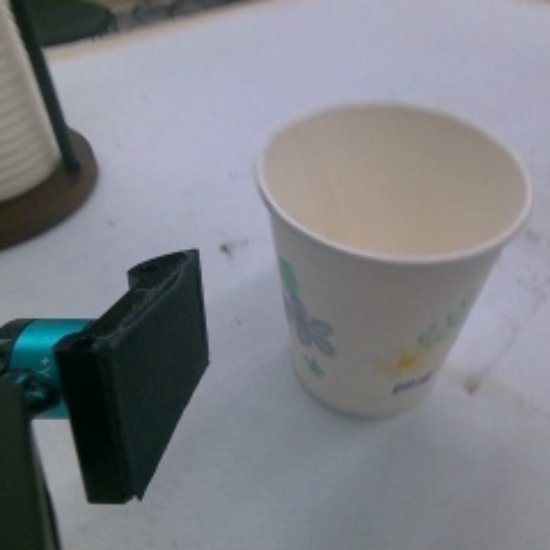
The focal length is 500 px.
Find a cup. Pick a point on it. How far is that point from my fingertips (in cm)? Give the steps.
Where the fingertips would meet: pixel (386, 307), depth ~ 11.4 cm
Cup: pixel (395, 191), depth ~ 16.4 cm
Forward = object depth - fingertip depth = 16.4 - 11.4 = 5.0 cm
Right of the fingertips ~ 0.7 cm
Down from the fingertips ~ -3.5 cm
Distance = sqrt(forward**2 + right**2 + down**2) = sqrt(5.0**2 + 0.7**2 + (-3.5)**2) = 6.1 cm
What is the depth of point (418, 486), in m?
0.152
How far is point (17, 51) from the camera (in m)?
0.204
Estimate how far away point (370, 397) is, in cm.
15.6
